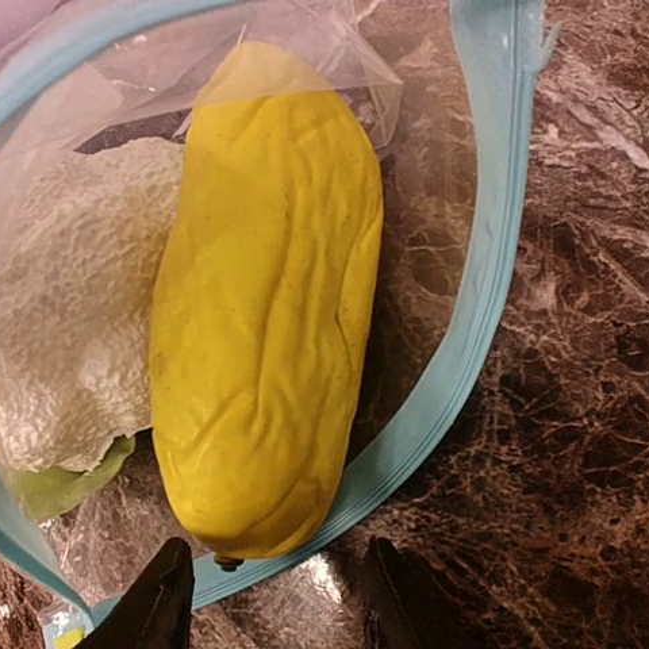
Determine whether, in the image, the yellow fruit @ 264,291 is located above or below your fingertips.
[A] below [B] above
[B]
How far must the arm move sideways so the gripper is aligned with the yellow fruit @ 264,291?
3 mm left
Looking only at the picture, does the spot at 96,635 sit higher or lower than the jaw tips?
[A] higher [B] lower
[B]
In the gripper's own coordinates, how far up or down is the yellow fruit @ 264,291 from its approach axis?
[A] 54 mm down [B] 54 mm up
[B]
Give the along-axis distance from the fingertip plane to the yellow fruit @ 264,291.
22 mm
